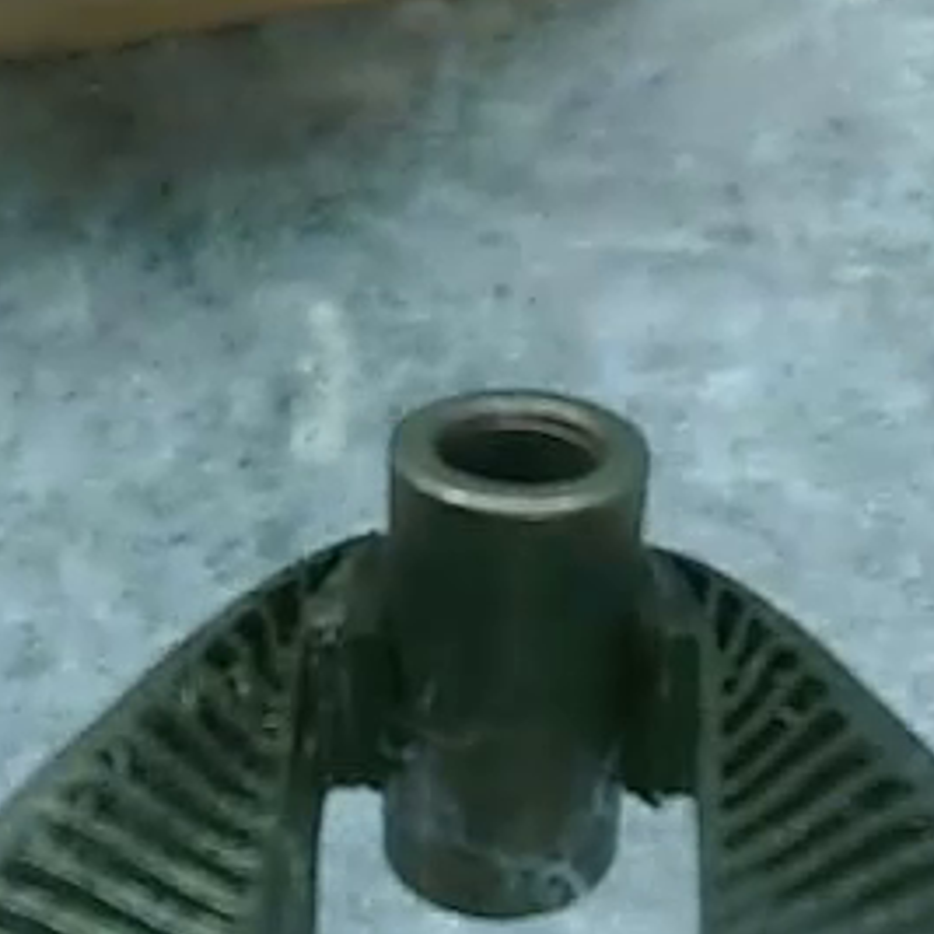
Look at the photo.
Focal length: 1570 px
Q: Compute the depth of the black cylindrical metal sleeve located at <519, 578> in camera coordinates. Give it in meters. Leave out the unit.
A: 0.103
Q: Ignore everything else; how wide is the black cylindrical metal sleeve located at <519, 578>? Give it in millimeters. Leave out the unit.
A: 17
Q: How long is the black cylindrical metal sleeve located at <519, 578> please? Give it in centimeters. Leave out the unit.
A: 3.7
